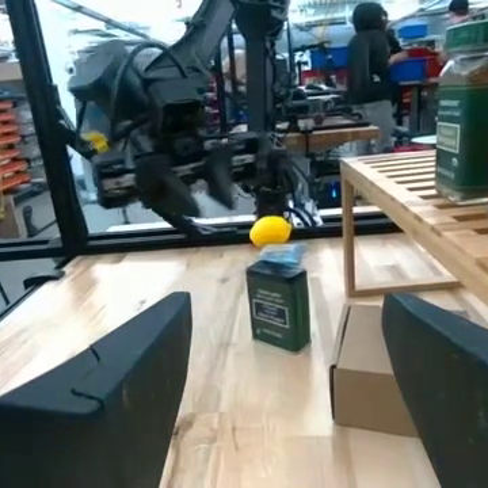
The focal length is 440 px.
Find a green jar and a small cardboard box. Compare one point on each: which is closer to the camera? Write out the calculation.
Green jar: pixel (485, 42), depth: about 25.0 cm
Small cardboard box: pixel (368, 405), depth: about 32.5 cm
Comparison: 25.0 < 32.5
Answer: green jar
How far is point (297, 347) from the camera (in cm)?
44.0
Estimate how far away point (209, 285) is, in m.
0.620
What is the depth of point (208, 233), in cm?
78.2
